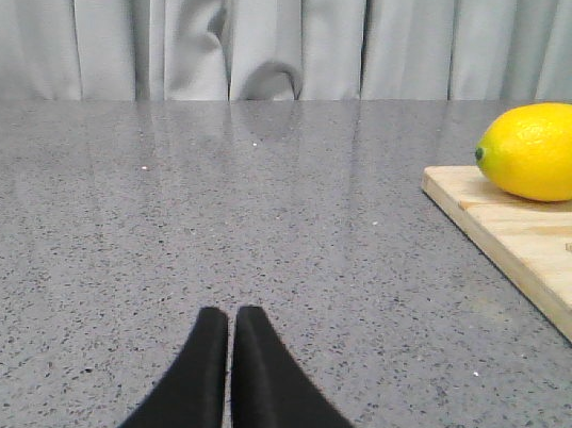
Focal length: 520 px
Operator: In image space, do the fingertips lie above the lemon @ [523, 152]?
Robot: no
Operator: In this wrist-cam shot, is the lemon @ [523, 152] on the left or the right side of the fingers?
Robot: right
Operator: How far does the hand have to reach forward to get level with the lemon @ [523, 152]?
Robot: around 8.5 inches
